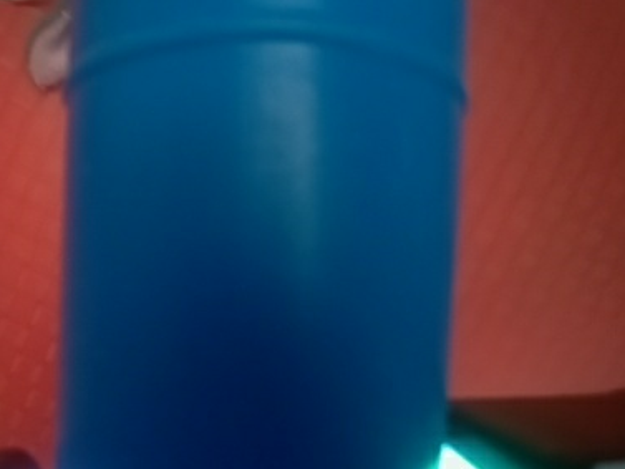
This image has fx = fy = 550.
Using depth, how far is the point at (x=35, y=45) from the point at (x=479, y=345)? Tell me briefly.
The real-world distance between the point at (x=35, y=45) and the point at (x=479, y=345) is approximately 0.152 m.
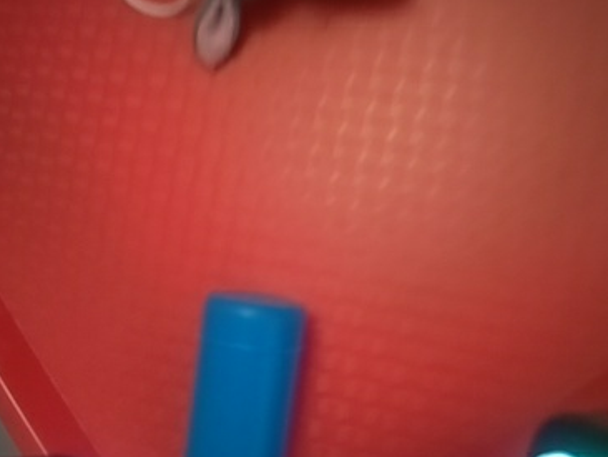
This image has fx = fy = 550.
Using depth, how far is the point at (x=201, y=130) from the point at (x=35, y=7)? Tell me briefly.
The real-world distance between the point at (x=201, y=130) and the point at (x=35, y=7) is approximately 0.085 m.
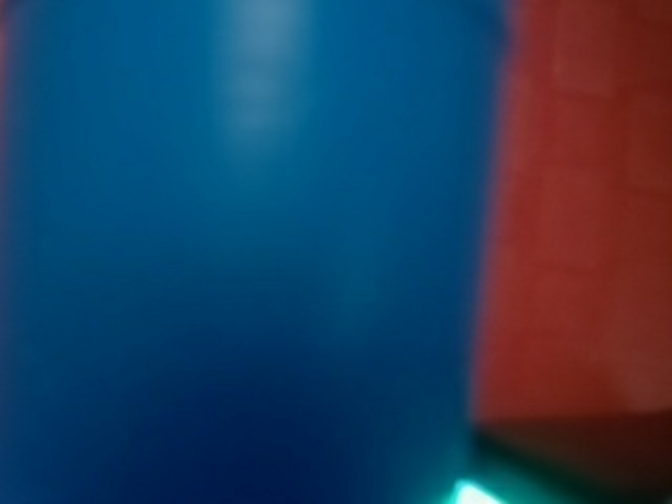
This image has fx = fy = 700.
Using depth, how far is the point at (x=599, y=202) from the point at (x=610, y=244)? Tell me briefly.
The real-world distance between the point at (x=599, y=202) and the point at (x=610, y=244) is approximately 0.005 m.
